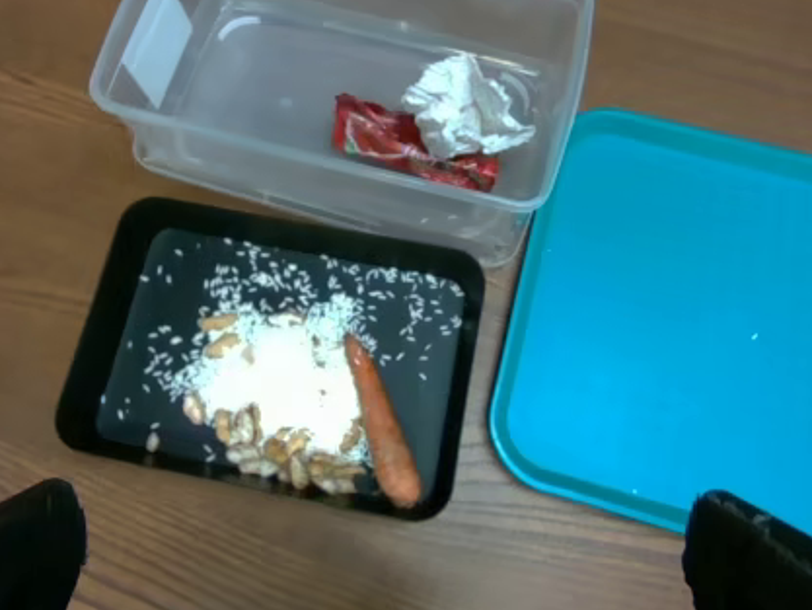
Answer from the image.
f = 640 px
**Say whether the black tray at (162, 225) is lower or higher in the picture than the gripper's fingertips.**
higher

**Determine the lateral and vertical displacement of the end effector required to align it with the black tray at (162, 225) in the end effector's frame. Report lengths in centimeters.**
left by 17.6 cm, down by 9.8 cm

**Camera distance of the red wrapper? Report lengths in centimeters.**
48.9 cm

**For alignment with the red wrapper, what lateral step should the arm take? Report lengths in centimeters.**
left by 1.0 cm

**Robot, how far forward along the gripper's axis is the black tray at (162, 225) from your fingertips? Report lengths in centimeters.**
39.4 cm

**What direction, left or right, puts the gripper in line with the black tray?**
left

